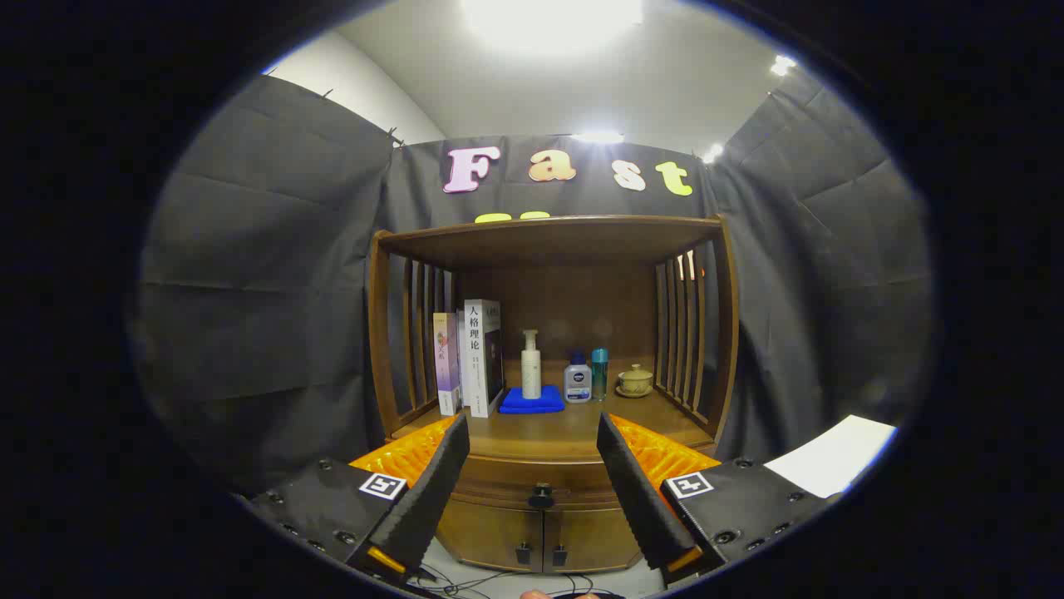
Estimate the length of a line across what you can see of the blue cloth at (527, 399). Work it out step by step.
Real size ≈ 12.3 cm
Opposite edges: (503, 399), (561, 399)
Size in pixels = 561 - 503 = 58 px
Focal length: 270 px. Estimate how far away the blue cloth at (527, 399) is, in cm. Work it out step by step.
Depth = focal length * real size / size in pixels = 270 * 12.3 / 58 = 57.3 cm
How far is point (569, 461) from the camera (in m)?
0.329
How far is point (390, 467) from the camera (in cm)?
7.9
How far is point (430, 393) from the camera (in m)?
0.529
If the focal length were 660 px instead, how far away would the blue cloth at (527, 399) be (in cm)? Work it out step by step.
Depth = focal length * real size / size in pixels = 660 * 12.3 / 58 = 140.0 cm
